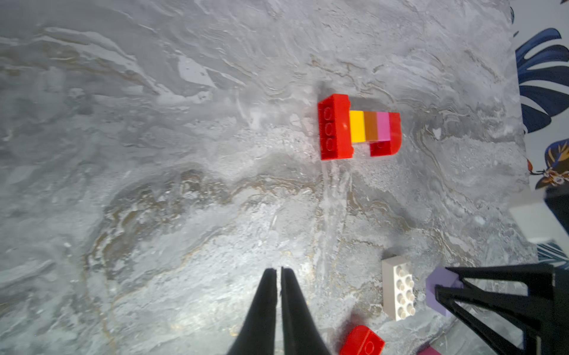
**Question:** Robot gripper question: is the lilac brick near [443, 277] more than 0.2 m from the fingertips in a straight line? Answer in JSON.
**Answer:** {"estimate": true}

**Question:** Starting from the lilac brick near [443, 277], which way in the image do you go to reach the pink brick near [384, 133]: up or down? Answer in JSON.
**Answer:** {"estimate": "up"}

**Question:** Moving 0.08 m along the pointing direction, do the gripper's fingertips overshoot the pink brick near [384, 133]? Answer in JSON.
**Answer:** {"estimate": false}

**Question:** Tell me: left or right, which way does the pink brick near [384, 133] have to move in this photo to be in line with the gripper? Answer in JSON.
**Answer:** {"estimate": "left"}

